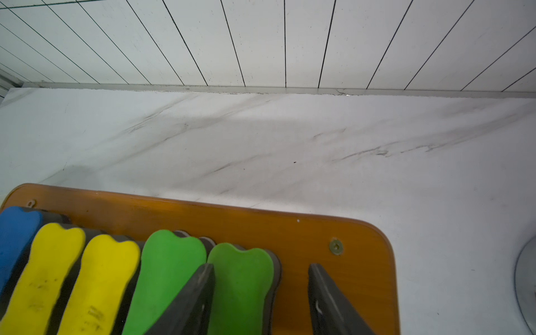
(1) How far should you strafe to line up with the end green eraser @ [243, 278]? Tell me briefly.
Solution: Looks like 0.9 cm left.
